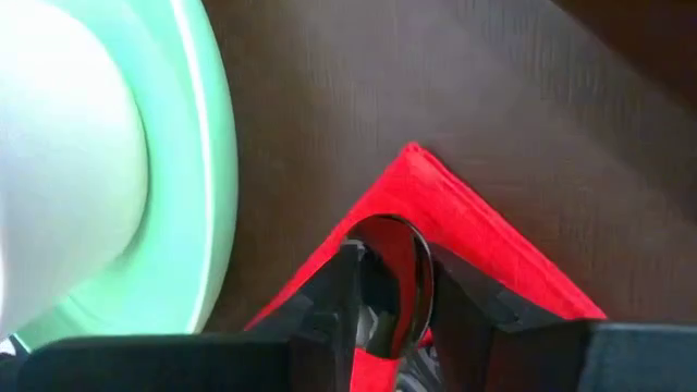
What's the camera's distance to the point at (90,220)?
It's about 13.6cm away.

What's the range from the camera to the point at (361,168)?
Approximately 12.8cm.

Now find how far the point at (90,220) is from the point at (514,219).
It comes to 15.3cm.

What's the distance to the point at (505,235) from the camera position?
The point at (505,235) sits about 10.5cm away.

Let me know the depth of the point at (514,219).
Maybe 10.7cm.

